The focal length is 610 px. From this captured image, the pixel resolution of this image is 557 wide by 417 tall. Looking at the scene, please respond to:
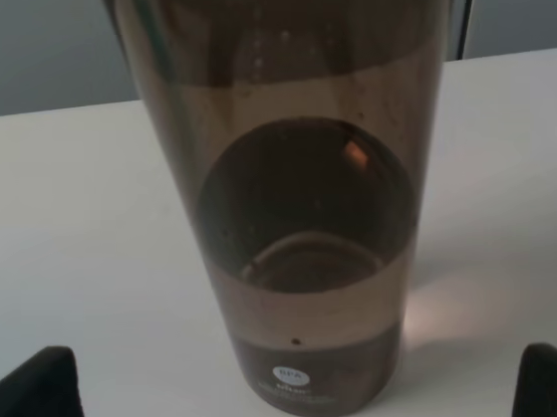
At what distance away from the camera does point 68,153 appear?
1.126 feet

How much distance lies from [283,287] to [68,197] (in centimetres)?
19.1

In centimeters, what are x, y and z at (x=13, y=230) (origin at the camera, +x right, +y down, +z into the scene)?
(-13.4, 1.1, 31.0)

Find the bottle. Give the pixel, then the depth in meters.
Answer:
(300, 221), 0.150 meters

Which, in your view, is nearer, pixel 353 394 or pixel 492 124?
pixel 353 394

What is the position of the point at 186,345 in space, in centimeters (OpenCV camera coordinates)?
(-3.9, 5.9, 26.0)

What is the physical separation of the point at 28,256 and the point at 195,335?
0.324 feet

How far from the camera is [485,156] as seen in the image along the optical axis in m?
0.325

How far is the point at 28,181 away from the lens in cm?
33.1

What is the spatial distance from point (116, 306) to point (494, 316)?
0.166 meters

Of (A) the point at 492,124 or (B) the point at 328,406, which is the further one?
(A) the point at 492,124

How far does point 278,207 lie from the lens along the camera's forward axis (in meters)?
0.147

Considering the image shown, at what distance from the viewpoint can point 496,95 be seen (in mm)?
358

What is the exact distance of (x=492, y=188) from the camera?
1.013 feet

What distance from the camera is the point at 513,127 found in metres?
0.338

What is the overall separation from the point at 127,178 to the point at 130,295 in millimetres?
76

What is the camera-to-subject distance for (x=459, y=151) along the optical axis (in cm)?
32.8
